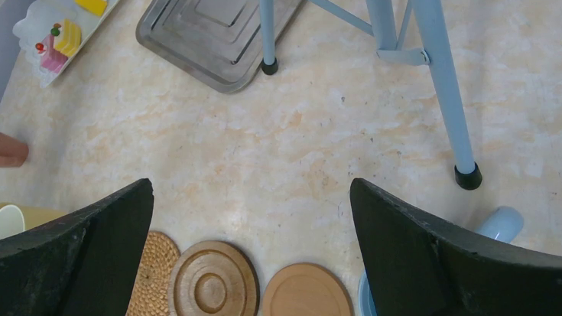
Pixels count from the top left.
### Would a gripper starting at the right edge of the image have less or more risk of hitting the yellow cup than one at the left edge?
Less.

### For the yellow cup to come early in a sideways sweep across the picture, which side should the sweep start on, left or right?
Left.

